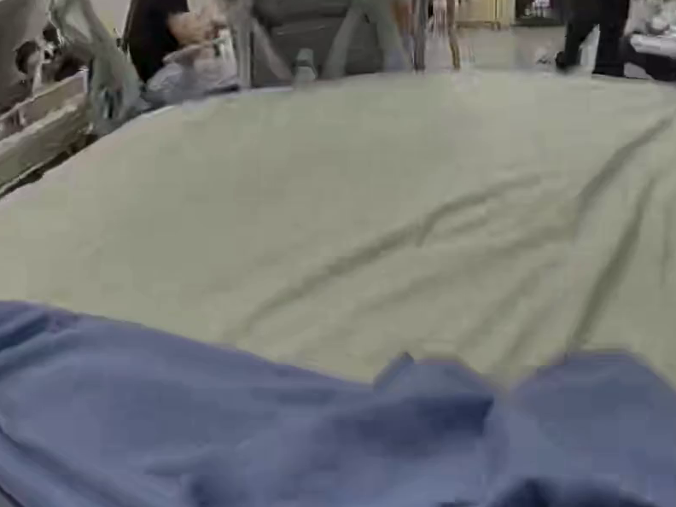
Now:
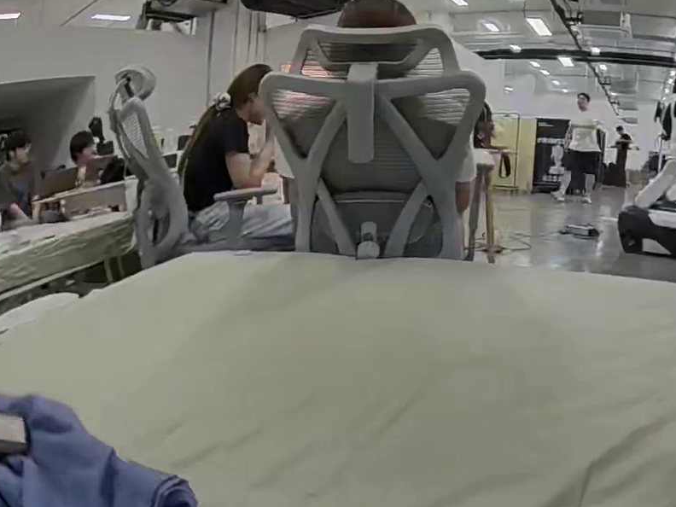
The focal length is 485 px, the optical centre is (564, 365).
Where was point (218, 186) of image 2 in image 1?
[165, 49]
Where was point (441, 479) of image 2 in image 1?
[295, 231]
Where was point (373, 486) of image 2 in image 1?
[233, 245]
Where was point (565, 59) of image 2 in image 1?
out of view
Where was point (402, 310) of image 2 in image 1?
[320, 115]
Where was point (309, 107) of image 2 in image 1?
out of view
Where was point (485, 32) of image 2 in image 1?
out of view
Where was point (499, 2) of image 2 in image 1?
out of view
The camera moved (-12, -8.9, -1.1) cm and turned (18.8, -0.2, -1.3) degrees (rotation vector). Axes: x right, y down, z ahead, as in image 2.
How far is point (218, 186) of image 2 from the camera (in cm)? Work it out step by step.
In image 1: (165, 49)
Lens distortion: too large to triangulate
Estimated depth ≈ 141.6 cm
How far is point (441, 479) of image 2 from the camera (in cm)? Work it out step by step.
In image 1: (295, 231)
Lens distortion: too large to triangulate
Estimated depth ≈ 38.3 cm
